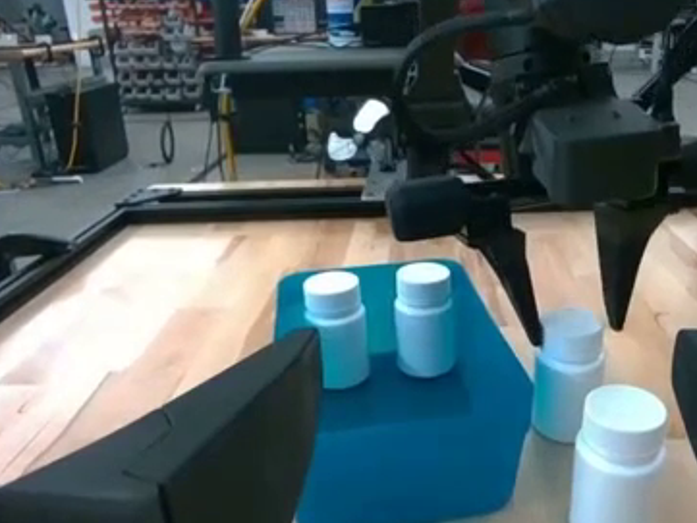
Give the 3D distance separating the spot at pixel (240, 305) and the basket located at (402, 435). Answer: Approx. 32.7 centimetres
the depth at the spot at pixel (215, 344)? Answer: Approx. 52.1 centimetres
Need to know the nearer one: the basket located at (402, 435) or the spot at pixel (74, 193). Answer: The basket located at (402, 435)
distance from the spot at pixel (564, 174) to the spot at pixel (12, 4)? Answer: Approx. 518.6 centimetres
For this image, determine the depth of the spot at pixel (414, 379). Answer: Approx. 42.4 centimetres
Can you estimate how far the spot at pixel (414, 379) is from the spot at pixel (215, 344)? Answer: Approx. 17.9 centimetres
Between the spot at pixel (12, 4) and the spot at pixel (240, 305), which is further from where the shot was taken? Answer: The spot at pixel (12, 4)
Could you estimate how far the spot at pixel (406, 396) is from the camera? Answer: Approx. 40.6 centimetres
